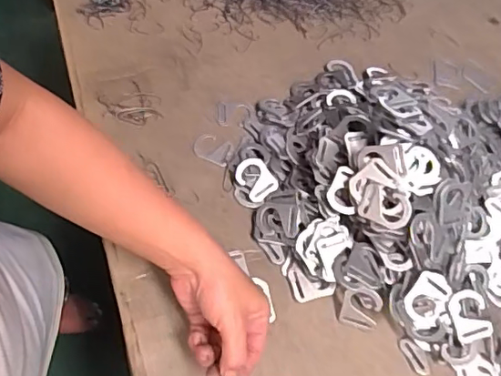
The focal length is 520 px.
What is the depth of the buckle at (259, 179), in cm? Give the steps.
Endpoints: (255, 157), (255, 207)
Real size ~ 5.4 cm
Size in pixels = 207 - 157 = 50 px
Distance from the camera = focal length * real size / size in pixels = 520 * 5.4 / 50 = 56.2 cm
